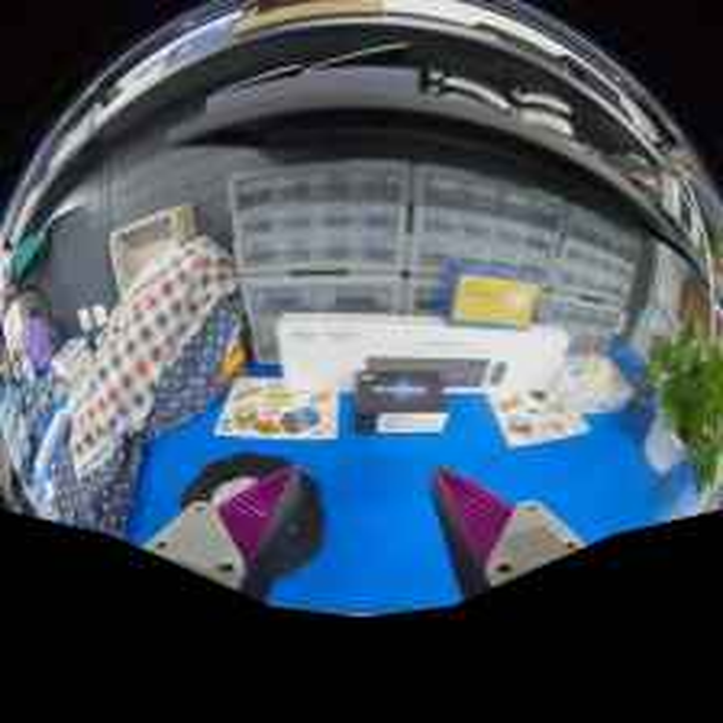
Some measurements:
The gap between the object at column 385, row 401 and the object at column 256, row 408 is 1.2 in.
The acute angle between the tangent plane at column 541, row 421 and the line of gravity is 89°.
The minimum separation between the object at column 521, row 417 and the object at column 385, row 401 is 4.4 in.
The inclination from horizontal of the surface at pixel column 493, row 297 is 89°.
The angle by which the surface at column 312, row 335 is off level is 85°.
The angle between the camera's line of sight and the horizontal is 37°.
